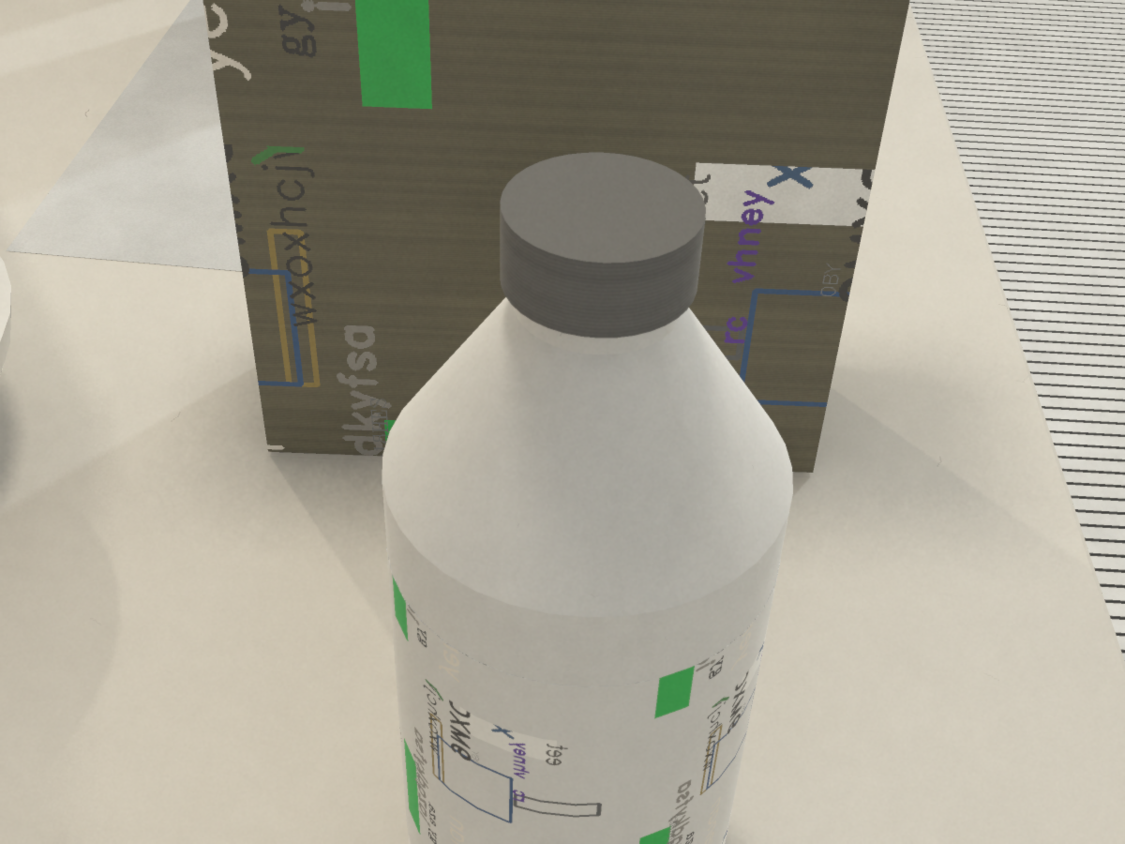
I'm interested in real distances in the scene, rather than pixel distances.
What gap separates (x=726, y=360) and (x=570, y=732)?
6.6cm

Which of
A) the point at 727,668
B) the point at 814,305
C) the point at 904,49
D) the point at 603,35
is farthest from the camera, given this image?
the point at 904,49

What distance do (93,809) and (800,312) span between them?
21.3 cm

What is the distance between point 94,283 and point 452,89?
0.637 feet

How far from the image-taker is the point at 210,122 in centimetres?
55.0

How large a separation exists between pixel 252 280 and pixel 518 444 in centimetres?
17.9

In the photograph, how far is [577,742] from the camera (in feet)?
0.749

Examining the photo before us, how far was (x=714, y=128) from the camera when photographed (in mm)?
332

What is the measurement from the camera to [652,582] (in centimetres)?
20.9

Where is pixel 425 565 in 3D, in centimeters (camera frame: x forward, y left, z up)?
(21.7, 2.2, -2.3)

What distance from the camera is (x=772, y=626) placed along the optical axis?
360 mm

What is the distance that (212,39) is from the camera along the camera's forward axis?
32.0 centimetres

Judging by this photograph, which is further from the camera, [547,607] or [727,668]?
[727,668]

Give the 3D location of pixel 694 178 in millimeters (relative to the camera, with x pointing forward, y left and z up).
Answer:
(341, -33, 60)

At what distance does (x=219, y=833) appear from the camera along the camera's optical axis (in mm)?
309

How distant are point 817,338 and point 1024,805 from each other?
129 mm

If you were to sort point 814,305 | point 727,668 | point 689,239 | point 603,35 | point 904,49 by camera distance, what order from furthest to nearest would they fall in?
point 904,49
point 814,305
point 603,35
point 727,668
point 689,239

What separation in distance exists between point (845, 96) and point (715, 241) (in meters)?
0.049

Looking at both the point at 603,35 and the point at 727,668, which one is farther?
the point at 603,35

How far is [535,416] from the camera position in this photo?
0.206m

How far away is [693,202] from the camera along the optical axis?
0.202 metres

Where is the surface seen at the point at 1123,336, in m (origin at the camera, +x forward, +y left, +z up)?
(1.674, -0.681, 0.104)

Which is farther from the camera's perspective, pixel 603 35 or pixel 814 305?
pixel 814 305
